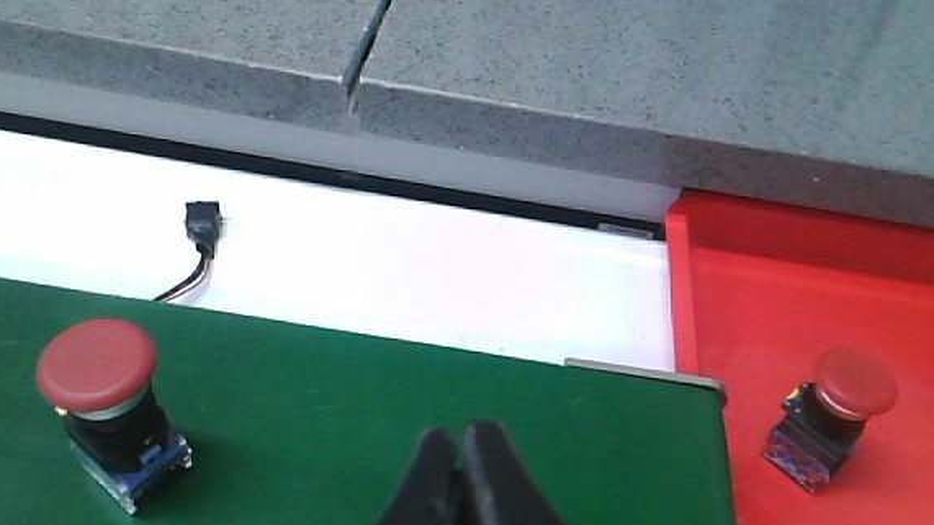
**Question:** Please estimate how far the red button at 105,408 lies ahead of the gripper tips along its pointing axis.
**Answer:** 138 mm

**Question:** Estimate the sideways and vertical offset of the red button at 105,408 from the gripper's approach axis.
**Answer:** 121 mm left, 67 mm down

